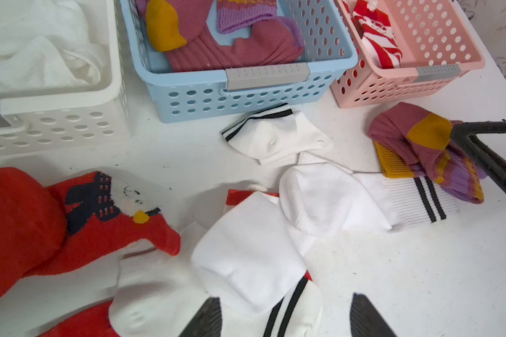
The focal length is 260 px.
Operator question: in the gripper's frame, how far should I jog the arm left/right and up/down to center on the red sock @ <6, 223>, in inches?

Left: 7.8 in, down: 1.1 in.

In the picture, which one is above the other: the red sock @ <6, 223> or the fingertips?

The red sock @ <6, 223>.

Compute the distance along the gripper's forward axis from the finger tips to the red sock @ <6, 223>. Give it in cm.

8.0 cm.

